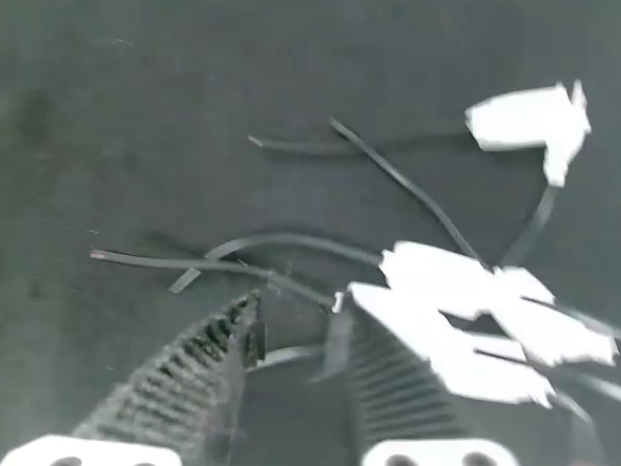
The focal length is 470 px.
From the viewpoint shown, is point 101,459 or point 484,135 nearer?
point 101,459

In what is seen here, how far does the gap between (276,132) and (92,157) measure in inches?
3.81

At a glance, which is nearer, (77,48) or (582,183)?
(77,48)

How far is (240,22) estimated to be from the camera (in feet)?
0.854

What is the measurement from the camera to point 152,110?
9.97 inches

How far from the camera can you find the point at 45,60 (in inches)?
9.56

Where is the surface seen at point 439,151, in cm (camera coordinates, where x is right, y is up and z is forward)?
(7.8, 4.9, 28.5)

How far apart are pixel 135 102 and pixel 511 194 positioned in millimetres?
226

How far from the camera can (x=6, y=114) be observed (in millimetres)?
240

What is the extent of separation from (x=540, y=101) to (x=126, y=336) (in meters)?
0.279

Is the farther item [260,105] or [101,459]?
[260,105]

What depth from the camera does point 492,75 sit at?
288 mm

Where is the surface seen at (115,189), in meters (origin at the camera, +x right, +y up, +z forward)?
(-0.102, 0.023, 0.251)

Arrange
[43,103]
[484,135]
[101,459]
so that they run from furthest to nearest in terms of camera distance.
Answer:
[484,135] → [43,103] → [101,459]

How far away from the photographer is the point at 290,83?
0.876ft

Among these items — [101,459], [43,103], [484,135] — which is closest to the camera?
[101,459]

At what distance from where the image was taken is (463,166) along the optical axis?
0.288 meters

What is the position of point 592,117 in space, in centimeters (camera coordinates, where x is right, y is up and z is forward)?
(18.1, 7.4, 30.3)

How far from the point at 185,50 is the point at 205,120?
0.122 ft

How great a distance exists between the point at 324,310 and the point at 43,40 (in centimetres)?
20.3

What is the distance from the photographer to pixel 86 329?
9.88 inches

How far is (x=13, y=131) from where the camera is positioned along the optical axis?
24.1 centimetres

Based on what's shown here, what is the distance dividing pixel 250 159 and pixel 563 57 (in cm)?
20.7
